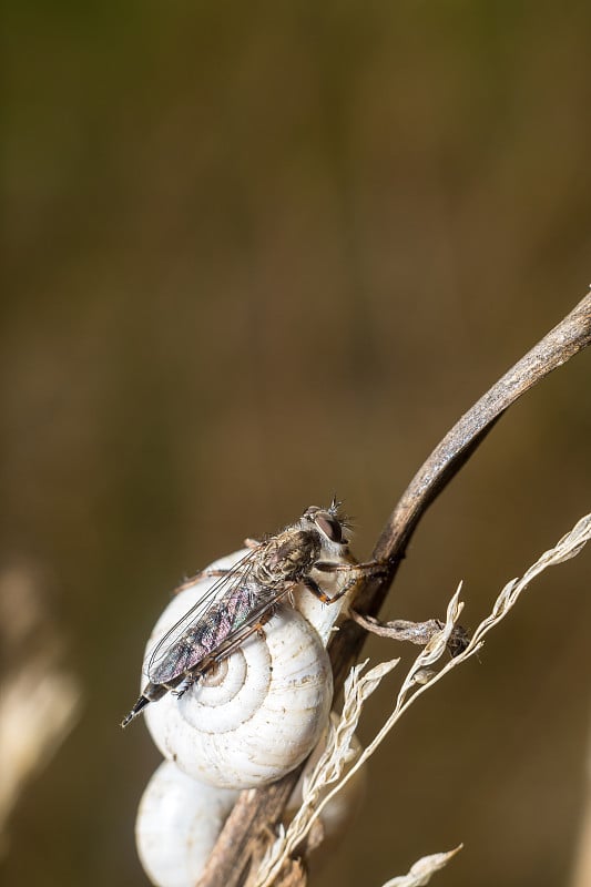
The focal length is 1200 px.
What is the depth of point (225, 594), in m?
0.069
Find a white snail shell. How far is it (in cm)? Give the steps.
Position in the image: (247, 699)
Edges: (192, 776), (321, 605)
Size in pixels = sqrt((321 - 192)^2 + (776 - 605)^2) = 214 px
Real size: about 1.1 cm
Distance from the camera = focal length * real size / size in pixels = 1200 * 1.1 / 214 = 6.2 cm
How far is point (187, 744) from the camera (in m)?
0.066
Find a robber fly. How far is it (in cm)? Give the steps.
Position in the image: (250, 599)
Edges: (121, 725), (345, 523)
Size in pixels = sqrt((345 - 121)^2 + (725 - 523)^2) = 302 px
Real size: about 1.7 cm
Distance from the camera = focal length * real size / size in pixels = 1200 * 1.7 / 302 = 6.8 cm
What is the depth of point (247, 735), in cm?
6.4
